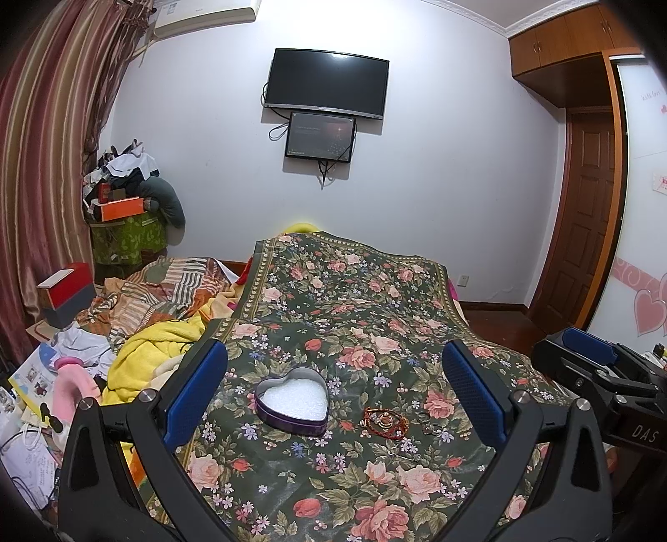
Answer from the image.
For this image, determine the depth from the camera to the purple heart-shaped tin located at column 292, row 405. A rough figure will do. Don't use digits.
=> one foot
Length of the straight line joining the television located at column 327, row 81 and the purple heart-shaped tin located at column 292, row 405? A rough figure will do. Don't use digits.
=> five feet
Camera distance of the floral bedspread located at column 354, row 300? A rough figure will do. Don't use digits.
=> two feet
